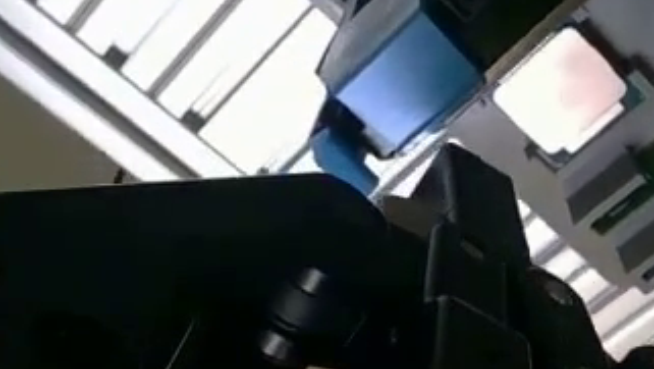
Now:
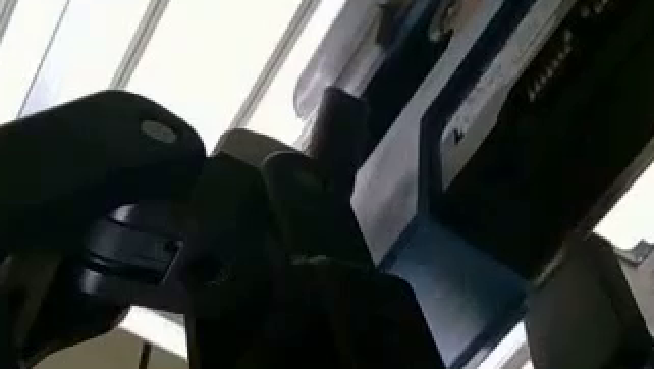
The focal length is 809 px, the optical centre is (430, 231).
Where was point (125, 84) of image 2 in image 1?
out of view
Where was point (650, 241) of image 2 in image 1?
[570, 151]
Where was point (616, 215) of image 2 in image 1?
[546, 121]
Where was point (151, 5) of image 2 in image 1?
out of view
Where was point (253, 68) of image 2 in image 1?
out of view
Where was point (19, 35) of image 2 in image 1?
out of view
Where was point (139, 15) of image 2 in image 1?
out of view
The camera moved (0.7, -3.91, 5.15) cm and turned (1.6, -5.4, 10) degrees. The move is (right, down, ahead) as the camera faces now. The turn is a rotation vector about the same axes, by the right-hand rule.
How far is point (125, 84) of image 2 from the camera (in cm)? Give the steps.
In image 1: out of view, so can't triangulate
Depth: about 26.4 cm
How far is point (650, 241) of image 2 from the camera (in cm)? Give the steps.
In image 1: (570, 151)
Lens distortion: small
With the camera's turn undone = (570, 151) rotated by (-1.6, 5.4, -10) degrees = (635, 142)
Disparity in y = 142 - 241 = -99 px
Pixels from centre = 142 - 231 = -89 px
Depth = (focal length * move down - pixels from centre * move ahead) / disparity = (809 * (-3.91) - (-89) * 5.15) / (-99) = (-3163.19 - (-458.35)) / (-99) = -2704.84 / (-99) = 27.3 cm
